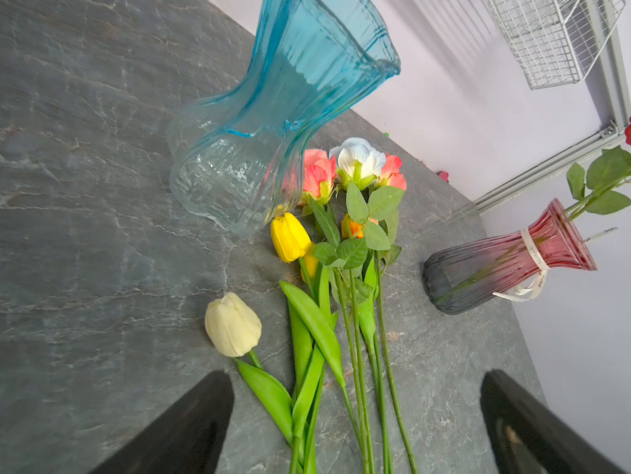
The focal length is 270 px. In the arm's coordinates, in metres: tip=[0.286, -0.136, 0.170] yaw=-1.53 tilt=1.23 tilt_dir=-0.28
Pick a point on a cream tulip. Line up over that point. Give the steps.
Cream tulip: at (232, 321)
Spot straight below the gripper: (203, 414)
Error right in the image ≈ -0.008 m, ignoring height (the point only appears right of the landing spot because of the viewpoint)
Error up in the image ≈ 0.051 m
Image right, in the arm's axes = (cos(yaw), sin(yaw)) = (cos(-1.53), sin(-1.53)) = (0.041, -0.999)
Image up, in the arm's axes = (-sin(yaw), cos(yaw)) = (0.999, 0.041)
Move = error right × image right + error up × image up = -0.008 × (0.041, -0.999) + 0.051 × (0.999, 0.041) = (0.051, 0.010) m
New position = tip + move = (0.286, -0.136) + (0.051, 0.010) = (0.337, -0.126) m
Length of the move = √(0.051² + 0.010²) = 0.052 m
Lined up to begin with (within 0.02 m)? 0.052 ≥ 0.02, so no
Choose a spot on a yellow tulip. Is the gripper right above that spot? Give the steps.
Yellow tulip: at (292, 242)
Spot straight below the gripper: (203, 414)
Error right in the image ≈ 0.026 m
Error up in the image ≈ 0.128 m
Image right, in the arm's axes = (cos(yaw), sin(yaw)) = (cos(-1.53), sin(-1.53)) = (0.041, -0.999)
Image up, in the arm's axes = (-sin(yaw), cos(yaw)) = (0.999, 0.041)
Move = error right × image right + error up × image up = 0.026 × (0.041, -0.999) + 0.128 × (0.999, 0.041) = (0.129, -0.021) m
New position = tip + move = (0.286, -0.136) + (0.129, -0.021) = (0.415, -0.157) m
Length of the move = √(0.129² + (-0.021)²) = 0.131 m
Lined up (within 0.02 m)? 0.131 ≥ 0.02, so no
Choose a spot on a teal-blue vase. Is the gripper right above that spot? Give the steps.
Teal-blue vase: at (323, 55)
Spot straight below the gripper: (203, 414)
Error right in the image ≈ -0.043 m, ignoring height (the point only appears right of the landing spot because of the viewpoint)
Error up in the image ≈ 0.134 m
Image right, in the arm's axes = (cos(yaw), sin(yaw)) = (cos(-1.53), sin(-1.53)) = (0.041, -0.999)
Image up, in the arm's axes = (-sin(yaw), cos(yaw)) = (0.999, 0.041)
Move = error right × image right + error up × image up = -0.043 × (0.041, -0.999) + 0.134 × (0.999, 0.041) = (0.132, 0.048) m
New position = tip + move = (0.286, -0.136) + (0.132, 0.048) = (0.418, -0.088) m
Length of the move = √(0.132² + 0.048²) = 0.140 m
Lined up (within 0.02 m)? 0.140 ≥ 0.02, so no
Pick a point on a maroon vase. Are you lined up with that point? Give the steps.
Maroon vase: at (476, 269)
Spot straight below the gripper: (203, 414)
Error right in the image ≈ 0.312 m
Error up in the image ≈ 0.186 m
Image right, in the arm's axes = (cos(yaw), sin(yaw)) = (cos(-1.53), sin(-1.53)) = (0.041, -0.999)
Image up, in the arm's axes = (-sin(yaw), cos(yaw)) = (0.999, 0.041)
Move = error right × image right + error up × image up = 0.312 × (0.041, -0.999) + 0.186 × (0.999, 0.041) = (0.199, -0.304) m
New position = tip + move = (0.286, -0.136) + (0.199, -0.304) = (0.485, -0.440) m
Length of the move = √(0.199² + (-0.304)²) = 0.363 m
Lined up (within 0.02 m)? 0.363 ≥ 0.02, so no
